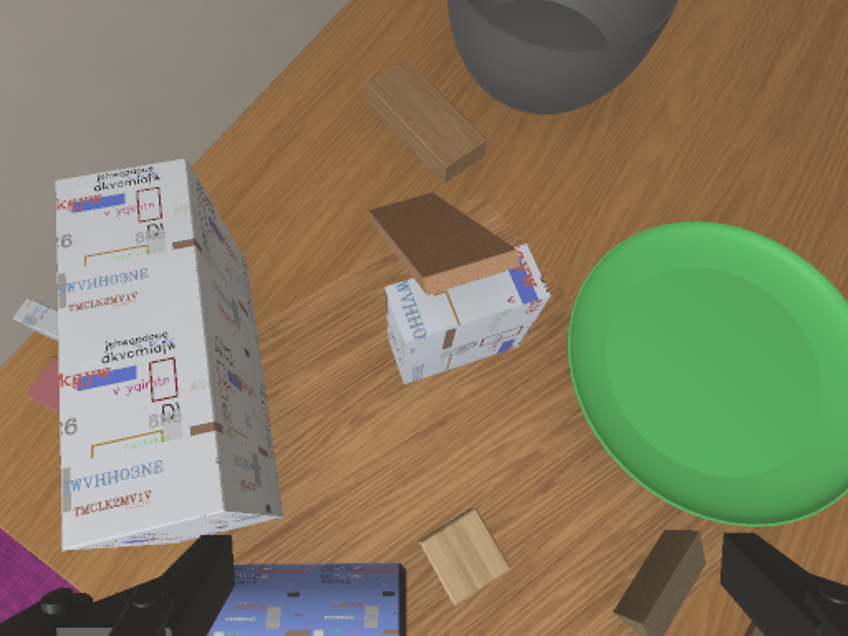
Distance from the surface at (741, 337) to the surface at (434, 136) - 0.308 m
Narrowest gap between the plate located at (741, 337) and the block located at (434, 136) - 0.144 m
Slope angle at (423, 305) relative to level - 0 deg
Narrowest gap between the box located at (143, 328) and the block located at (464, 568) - 0.098 m
